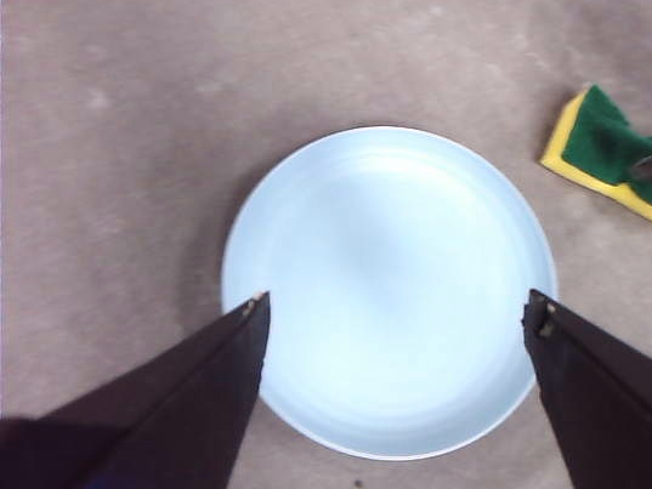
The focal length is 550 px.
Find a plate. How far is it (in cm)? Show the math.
Pixel: (389, 289)
Edge pixels: (345, 453), (425, 132)
Size in the image = √((425 - 345)² + (453 - 132)²) = 331 px
Real size ≈ 20.4 cm
Distance = focal length × real size / size in the image = 550 × 20.4 / 331 = 33.9 cm
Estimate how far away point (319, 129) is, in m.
0.39
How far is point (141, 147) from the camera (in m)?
0.37
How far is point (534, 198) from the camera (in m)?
0.40
